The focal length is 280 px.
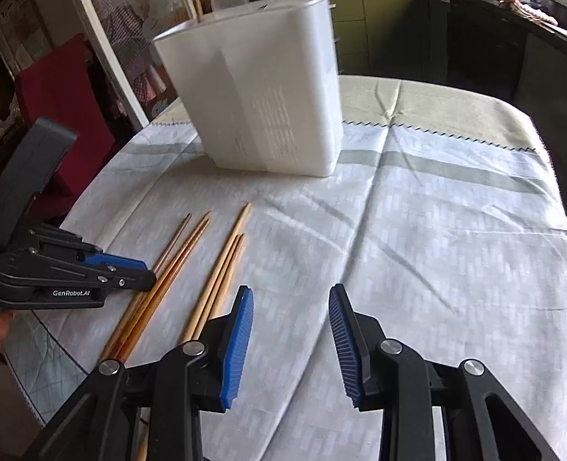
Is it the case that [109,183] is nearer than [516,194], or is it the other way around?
[516,194]

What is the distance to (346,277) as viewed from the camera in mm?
195

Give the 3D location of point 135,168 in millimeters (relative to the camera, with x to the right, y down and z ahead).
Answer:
(-207, -86, 352)

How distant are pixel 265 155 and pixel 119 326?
0.673 feet

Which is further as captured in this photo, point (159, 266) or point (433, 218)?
point (159, 266)

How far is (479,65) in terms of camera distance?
0.832 meters

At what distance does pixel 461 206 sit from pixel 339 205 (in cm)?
10.8

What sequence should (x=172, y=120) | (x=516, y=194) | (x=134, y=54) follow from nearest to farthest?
1. (x=516, y=194)
2. (x=172, y=120)
3. (x=134, y=54)

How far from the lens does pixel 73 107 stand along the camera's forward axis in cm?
80.2

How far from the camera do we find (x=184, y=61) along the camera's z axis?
19.0 cm

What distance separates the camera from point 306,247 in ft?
0.713

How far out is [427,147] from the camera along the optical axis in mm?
256

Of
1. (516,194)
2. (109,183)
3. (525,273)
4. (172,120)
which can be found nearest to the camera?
(525,273)

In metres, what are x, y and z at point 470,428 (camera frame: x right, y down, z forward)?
(0.043, 0.046, 0.043)

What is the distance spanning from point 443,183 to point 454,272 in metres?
0.090

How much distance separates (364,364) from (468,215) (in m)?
0.193

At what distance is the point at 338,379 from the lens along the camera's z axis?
155 millimetres

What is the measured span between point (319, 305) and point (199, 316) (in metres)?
0.088

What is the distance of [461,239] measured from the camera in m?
0.189

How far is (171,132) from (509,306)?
457mm

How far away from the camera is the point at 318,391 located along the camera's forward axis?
6.01 inches

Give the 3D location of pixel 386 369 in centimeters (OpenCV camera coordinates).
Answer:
(2.8, 3.8, 6.7)

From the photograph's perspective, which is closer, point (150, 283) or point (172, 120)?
point (150, 283)
